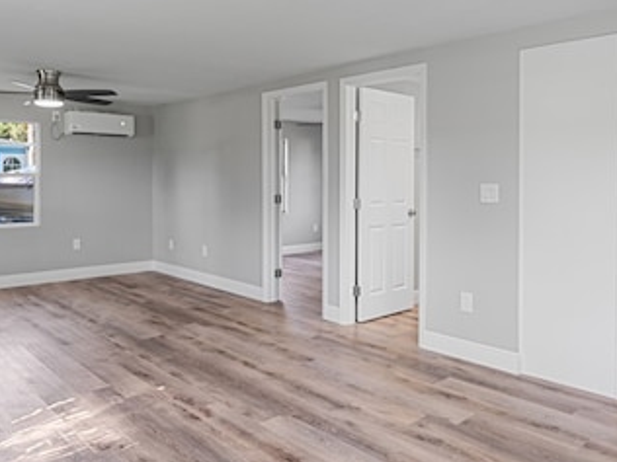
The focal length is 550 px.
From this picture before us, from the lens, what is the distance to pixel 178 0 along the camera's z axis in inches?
120

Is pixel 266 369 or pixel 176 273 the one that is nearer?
pixel 266 369

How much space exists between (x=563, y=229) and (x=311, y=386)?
1897 millimetres

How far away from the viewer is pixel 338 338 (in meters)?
4.67

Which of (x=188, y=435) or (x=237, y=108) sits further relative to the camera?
(x=237, y=108)

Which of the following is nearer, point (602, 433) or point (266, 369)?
point (602, 433)

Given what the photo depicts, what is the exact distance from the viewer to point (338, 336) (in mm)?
4731

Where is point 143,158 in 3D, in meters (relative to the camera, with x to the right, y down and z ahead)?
(-2.33, -1.04, 7.82)

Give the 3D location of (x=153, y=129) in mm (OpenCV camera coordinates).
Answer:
(-2204, -1464, 7829)

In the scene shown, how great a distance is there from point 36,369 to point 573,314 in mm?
3602

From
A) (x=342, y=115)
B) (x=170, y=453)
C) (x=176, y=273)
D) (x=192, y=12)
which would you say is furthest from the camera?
(x=176, y=273)

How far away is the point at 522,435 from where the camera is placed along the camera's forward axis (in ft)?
9.47

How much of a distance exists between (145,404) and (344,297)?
7.29 feet

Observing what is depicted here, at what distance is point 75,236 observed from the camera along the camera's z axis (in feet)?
23.9

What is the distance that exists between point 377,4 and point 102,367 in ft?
9.94

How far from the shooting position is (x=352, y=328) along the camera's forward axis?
4969 millimetres

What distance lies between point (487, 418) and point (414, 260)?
2847mm

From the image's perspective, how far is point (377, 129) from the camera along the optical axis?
514 cm

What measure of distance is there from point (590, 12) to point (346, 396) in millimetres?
2749

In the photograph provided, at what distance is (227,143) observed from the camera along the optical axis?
6.49m

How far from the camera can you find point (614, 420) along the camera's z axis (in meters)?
3.06

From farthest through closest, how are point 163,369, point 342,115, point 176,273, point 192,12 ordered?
point 176,273 > point 342,115 > point 163,369 > point 192,12

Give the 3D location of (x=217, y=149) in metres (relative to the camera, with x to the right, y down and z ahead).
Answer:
(-1.10, -1.01, 6.66)
